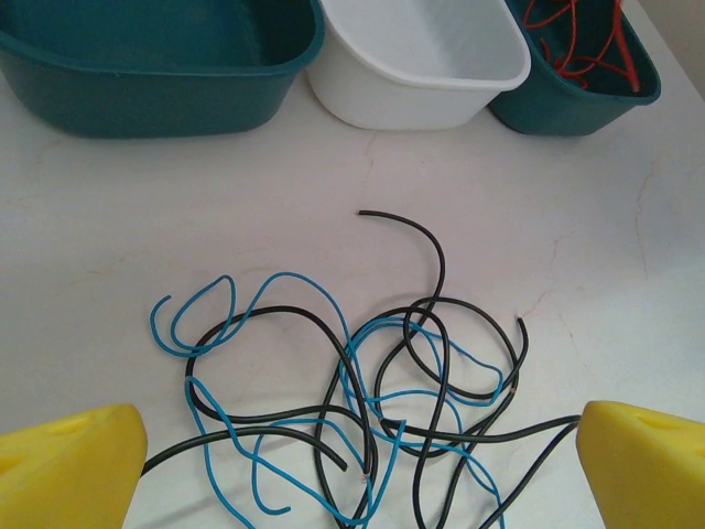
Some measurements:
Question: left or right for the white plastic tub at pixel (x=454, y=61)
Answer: right

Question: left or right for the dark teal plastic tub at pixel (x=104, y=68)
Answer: left

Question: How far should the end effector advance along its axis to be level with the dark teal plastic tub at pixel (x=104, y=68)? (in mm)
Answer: around 123 mm

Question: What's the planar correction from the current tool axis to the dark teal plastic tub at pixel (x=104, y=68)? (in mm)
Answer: 105 mm left, then 68 mm up

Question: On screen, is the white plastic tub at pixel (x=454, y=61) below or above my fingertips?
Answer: above

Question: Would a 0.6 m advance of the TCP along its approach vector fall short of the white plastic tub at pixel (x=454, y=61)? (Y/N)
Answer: N

